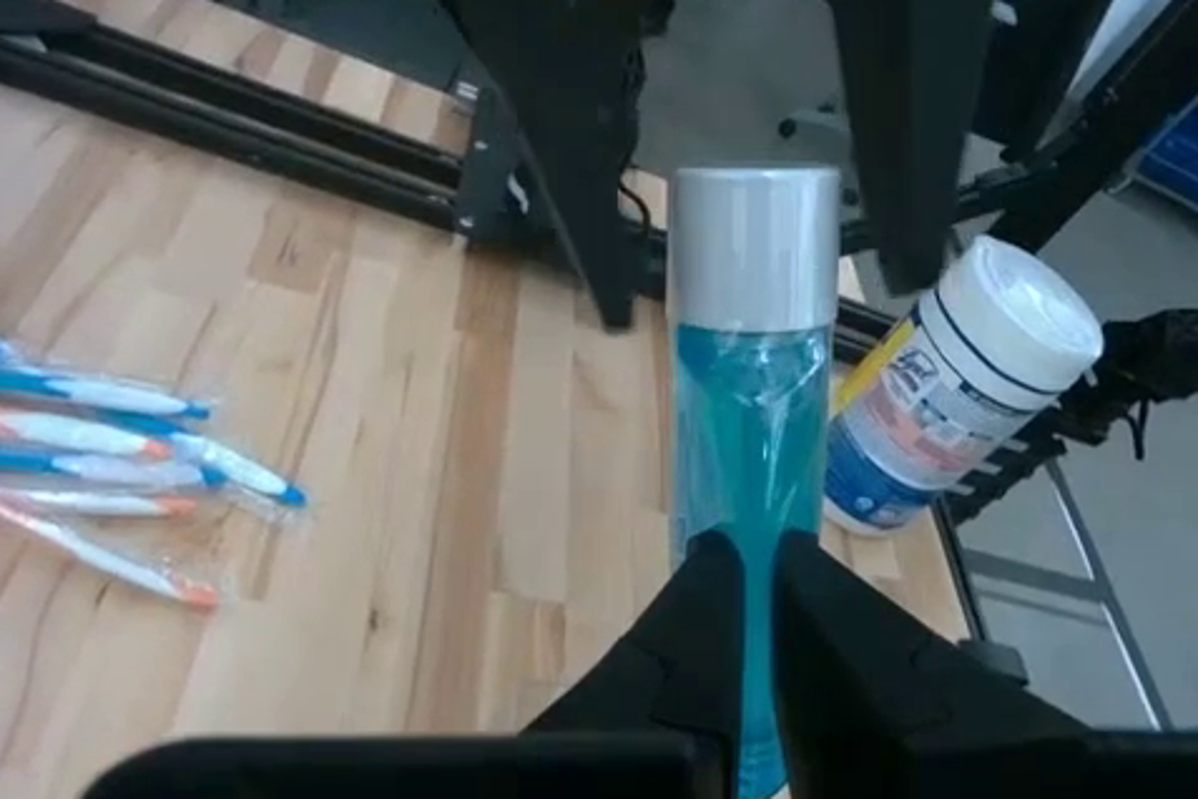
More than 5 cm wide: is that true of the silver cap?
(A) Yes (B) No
(B)
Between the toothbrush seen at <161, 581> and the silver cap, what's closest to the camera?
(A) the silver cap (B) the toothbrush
(A)
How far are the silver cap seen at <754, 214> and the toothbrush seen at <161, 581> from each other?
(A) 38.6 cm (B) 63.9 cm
(A)
